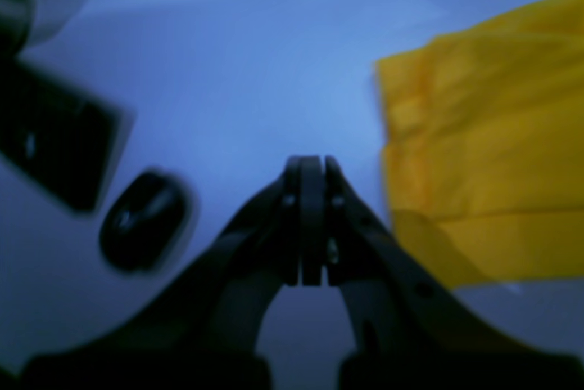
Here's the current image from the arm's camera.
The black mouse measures 6.0 centimetres across.
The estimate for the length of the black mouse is 9.4 centimetres.
